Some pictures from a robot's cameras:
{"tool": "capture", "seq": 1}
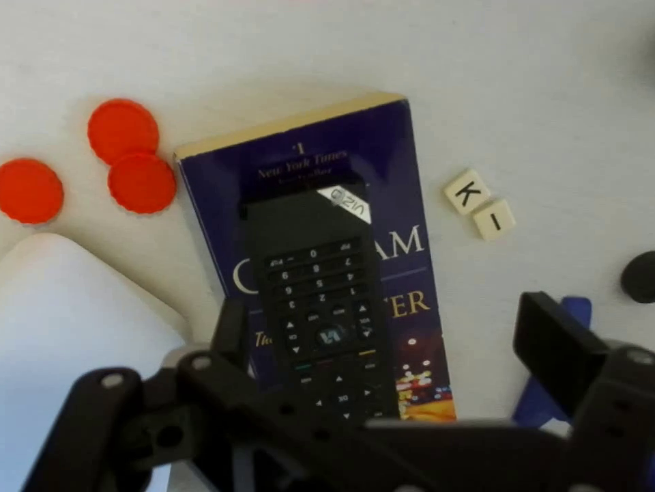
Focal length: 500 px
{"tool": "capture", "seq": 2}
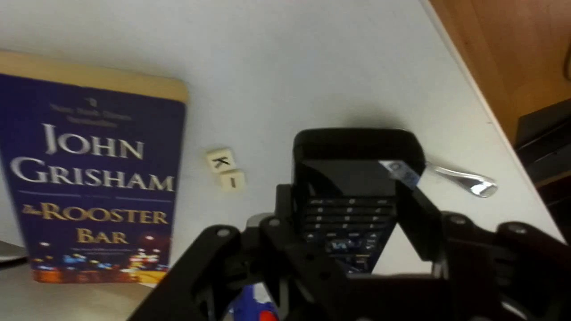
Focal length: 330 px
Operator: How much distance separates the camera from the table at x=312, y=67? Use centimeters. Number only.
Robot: 22.4
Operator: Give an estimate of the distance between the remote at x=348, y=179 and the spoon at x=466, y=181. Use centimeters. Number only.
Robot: 23.2
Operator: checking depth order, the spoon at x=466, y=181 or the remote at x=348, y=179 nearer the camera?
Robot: remote
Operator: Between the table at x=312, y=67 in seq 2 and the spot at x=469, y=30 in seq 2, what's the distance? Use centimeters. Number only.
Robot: 85.2
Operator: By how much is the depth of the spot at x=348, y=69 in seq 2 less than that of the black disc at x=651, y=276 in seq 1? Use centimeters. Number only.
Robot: 7.7
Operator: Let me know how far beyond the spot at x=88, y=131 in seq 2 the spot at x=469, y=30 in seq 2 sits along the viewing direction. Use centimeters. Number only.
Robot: 67.9
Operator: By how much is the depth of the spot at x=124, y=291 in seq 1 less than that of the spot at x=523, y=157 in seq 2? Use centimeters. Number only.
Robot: 91.4
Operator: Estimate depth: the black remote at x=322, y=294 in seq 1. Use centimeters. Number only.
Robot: 22.4
